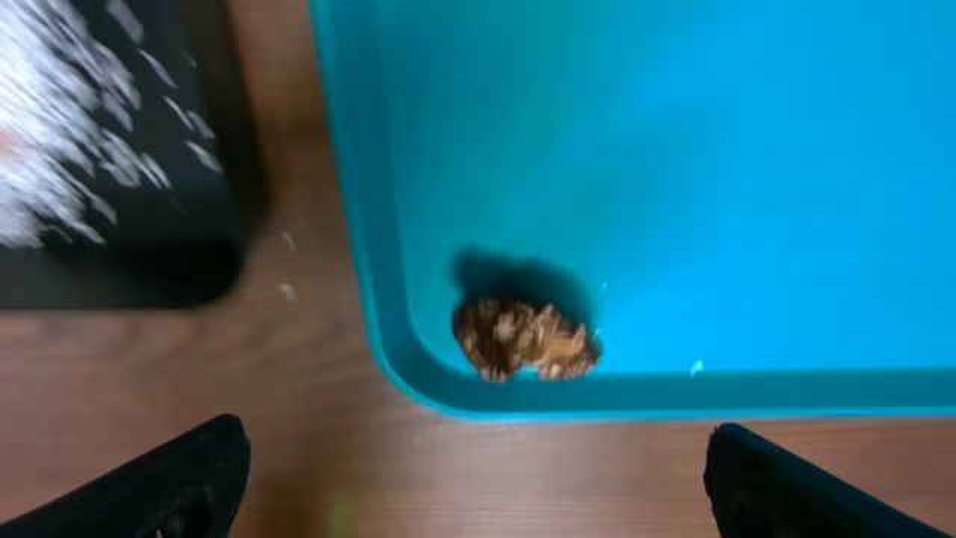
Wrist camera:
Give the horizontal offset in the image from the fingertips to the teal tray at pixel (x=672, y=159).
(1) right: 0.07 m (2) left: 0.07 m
(1)
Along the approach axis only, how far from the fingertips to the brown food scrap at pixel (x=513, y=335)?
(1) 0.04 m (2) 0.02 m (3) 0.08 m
(3)
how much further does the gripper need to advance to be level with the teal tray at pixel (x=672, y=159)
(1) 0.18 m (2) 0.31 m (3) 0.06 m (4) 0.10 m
(4)
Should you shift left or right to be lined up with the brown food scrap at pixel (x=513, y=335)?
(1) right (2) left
(1)
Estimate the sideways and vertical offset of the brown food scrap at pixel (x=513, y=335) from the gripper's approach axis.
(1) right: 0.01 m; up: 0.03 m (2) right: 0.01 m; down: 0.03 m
(2)
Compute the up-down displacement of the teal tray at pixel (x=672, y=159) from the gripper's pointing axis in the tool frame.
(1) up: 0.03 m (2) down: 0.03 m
(1)
